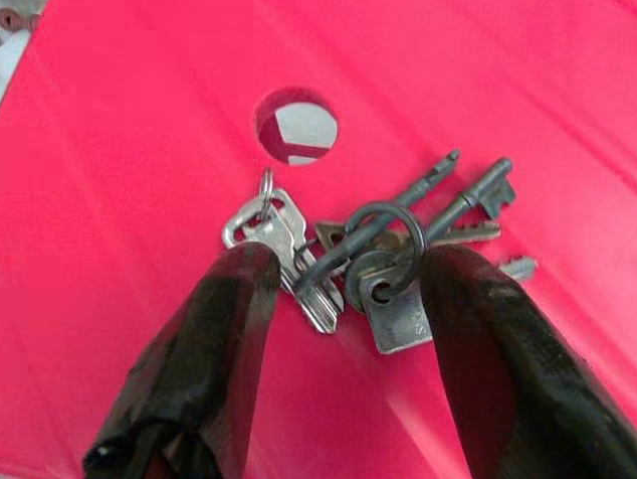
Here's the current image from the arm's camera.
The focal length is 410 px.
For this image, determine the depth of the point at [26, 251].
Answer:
That's 5.3 in.
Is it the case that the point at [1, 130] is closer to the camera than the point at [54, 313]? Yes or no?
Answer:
No.
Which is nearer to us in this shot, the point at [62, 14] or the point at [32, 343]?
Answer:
Should be the point at [32, 343].
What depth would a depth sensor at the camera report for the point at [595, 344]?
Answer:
About 4.2 in from the camera.
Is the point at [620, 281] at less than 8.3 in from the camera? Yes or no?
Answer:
Yes.
